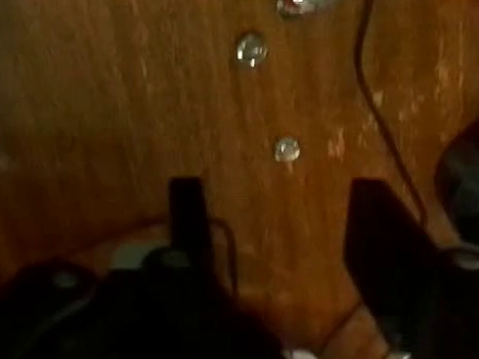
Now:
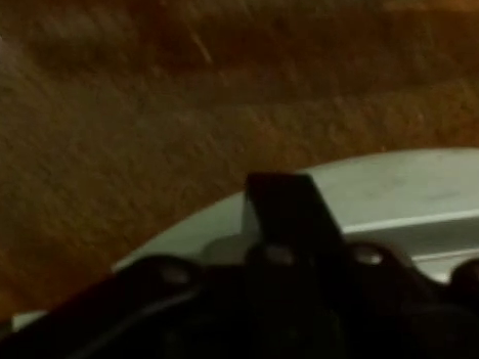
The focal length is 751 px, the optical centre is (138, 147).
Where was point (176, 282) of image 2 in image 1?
on the gripper
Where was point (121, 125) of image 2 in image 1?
[86, 94]
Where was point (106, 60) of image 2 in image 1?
[93, 57]
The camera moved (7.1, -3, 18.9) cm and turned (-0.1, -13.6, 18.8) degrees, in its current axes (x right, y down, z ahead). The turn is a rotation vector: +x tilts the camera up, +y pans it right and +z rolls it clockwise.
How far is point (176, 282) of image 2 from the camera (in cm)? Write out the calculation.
Match in image 1: it moves with the camera, so can't triangulate
Depth by eye: about 11.8 cm
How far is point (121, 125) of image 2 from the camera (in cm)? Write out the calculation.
Match in image 1: (86, 94)
Lens distortion: small
With the camera's turn undone = (86, 94) rotated by (0.1, 13.6, -18.8) degrees = (247, 83)
Shift in x = 247 - 121 = 126 px
Pixels from centre = 247 - 138 = 109 px
Depth = (focal length * move right - pixels from centre * move ahead) / shift = (751 * 7.1 - 109 * 18.9) / 126 = (5332.1 - 2060.1) / 126 = 3272 / 126 = 26.0 cm
